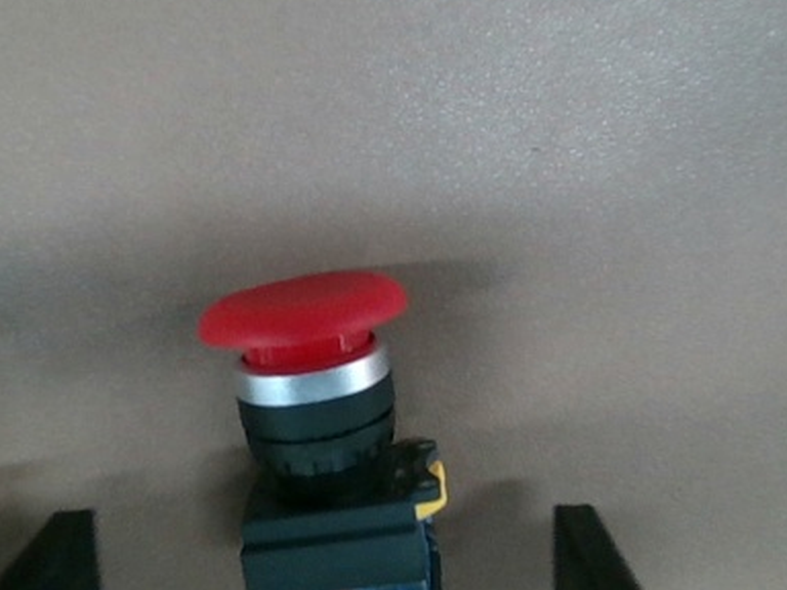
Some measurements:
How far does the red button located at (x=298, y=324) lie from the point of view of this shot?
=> 145 millimeters
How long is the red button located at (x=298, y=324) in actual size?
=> 38 millimeters
